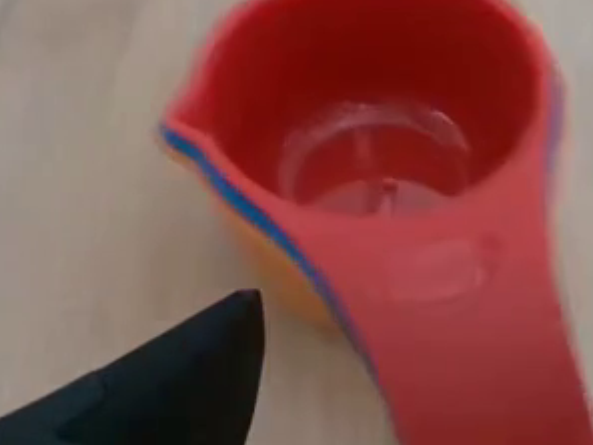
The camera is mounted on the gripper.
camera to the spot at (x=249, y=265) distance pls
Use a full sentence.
The camera sees the spot at (x=249, y=265) at a depth of 18.1 centimeters.
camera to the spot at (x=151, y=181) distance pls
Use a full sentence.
The camera sees the spot at (x=151, y=181) at a depth of 20.0 centimeters.
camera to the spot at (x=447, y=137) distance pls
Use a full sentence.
The camera sees the spot at (x=447, y=137) at a depth of 16.3 centimeters.
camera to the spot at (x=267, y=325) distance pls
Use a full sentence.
The camera sees the spot at (x=267, y=325) at a depth of 17.1 centimeters.
